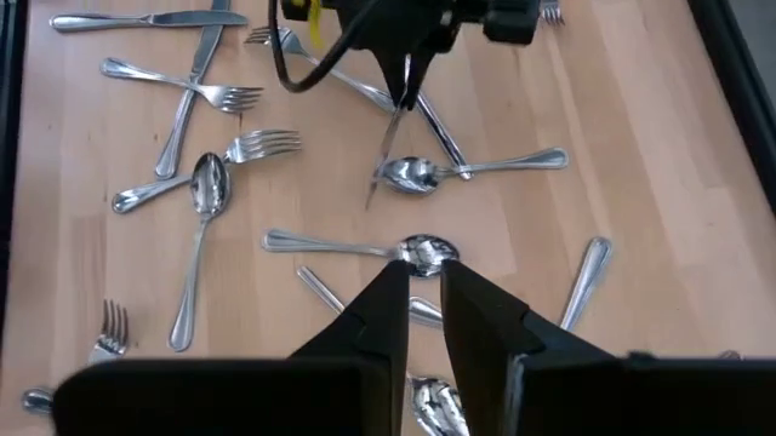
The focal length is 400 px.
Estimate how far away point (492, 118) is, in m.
0.391
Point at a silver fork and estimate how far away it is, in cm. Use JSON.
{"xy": [260, 144], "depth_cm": 37.8}
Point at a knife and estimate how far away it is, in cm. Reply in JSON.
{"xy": [149, 19], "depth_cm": 42.9}
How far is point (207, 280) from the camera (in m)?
0.360
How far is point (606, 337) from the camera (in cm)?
33.8
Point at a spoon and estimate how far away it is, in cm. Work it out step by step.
Position in the image: (211, 183)
Edge pixels: (188, 347), (214, 155)
Size in the image = sqrt((214 - 188)^2 + (347 - 155)^2) = 194 px
Actual size: about 17.4 cm
Distance = focal length * actual size / size in the image = 400 * 17.4 / 194 = 35.9 cm
